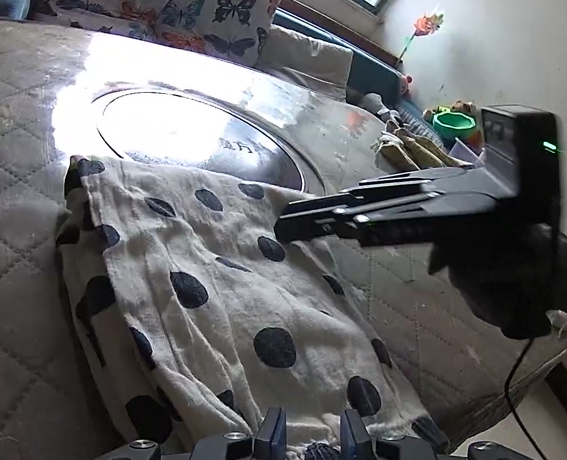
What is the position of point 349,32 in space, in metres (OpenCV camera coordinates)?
(0.440, -1.436, 2.812)

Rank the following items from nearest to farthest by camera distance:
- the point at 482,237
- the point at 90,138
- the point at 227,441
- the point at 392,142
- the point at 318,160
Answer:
the point at 227,441 → the point at 482,237 → the point at 90,138 → the point at 318,160 → the point at 392,142

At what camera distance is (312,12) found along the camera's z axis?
2551 millimetres

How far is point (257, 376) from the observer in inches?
6.48

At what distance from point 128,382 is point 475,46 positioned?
2.988 meters

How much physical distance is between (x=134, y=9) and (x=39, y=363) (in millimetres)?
1904

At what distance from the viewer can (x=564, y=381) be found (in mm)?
1757

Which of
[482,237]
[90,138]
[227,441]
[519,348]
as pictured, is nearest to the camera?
[227,441]

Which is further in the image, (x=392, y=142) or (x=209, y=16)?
(x=209, y=16)

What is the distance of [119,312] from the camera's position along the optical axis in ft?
0.535

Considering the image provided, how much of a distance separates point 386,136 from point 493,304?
0.584m

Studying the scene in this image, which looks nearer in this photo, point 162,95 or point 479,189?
point 479,189

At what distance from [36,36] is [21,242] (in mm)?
434

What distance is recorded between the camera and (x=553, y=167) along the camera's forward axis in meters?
0.243

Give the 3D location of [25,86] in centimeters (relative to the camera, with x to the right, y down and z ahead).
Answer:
(-26.7, -16.3, 37.0)

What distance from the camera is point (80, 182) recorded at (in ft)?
0.735

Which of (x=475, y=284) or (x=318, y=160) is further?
(x=318, y=160)

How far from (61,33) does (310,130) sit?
42.1 cm

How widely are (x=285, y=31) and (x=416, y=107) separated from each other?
111.4cm

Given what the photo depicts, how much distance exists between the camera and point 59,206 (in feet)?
0.869

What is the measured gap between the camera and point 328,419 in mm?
163

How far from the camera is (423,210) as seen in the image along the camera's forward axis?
25.5 centimetres

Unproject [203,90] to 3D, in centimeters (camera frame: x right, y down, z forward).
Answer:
(-11.3, -20.0, 57.6)
